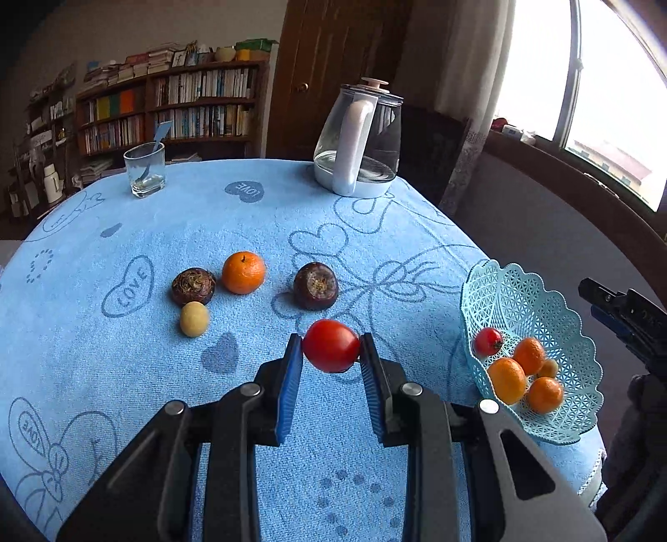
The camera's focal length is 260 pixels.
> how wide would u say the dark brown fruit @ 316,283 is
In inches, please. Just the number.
1.6
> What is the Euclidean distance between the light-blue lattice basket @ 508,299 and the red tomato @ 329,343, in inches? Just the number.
10.1
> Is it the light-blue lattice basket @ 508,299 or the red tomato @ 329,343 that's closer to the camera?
red tomato
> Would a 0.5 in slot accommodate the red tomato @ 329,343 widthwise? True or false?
false
